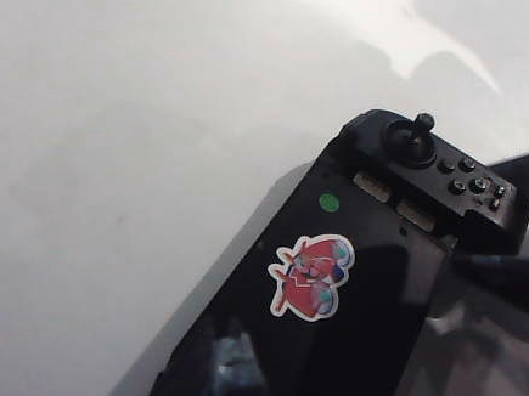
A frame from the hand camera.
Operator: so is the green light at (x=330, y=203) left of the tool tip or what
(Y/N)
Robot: N.
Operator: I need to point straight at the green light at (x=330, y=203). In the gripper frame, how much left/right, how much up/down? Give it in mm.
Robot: 37 millimeters right, then 90 millimeters down.
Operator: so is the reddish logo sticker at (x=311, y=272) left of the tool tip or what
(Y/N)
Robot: N.
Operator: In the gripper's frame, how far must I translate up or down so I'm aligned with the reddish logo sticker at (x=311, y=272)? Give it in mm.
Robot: 101 millimeters down.
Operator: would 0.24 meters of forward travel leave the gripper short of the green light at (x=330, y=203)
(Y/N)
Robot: N.
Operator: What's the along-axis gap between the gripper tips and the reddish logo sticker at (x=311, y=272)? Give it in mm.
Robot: Approx. 119 millimeters.
